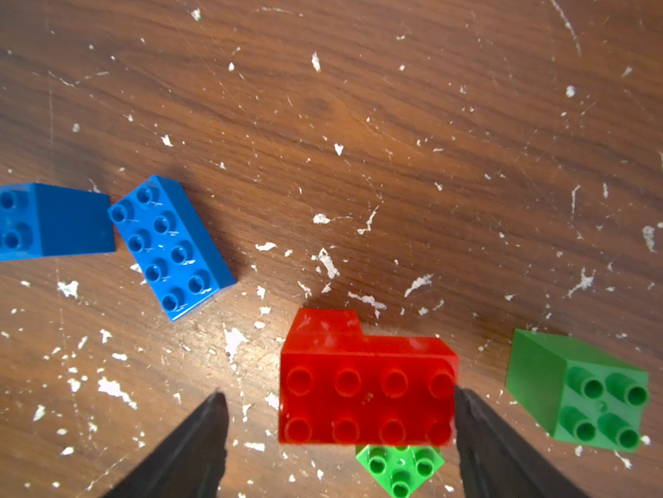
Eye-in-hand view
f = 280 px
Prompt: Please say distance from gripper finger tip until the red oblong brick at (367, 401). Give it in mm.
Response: 12

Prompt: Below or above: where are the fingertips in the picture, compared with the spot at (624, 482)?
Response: above

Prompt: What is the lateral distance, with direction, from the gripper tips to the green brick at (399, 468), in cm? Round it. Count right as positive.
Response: 3

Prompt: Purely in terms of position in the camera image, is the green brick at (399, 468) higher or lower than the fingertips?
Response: lower

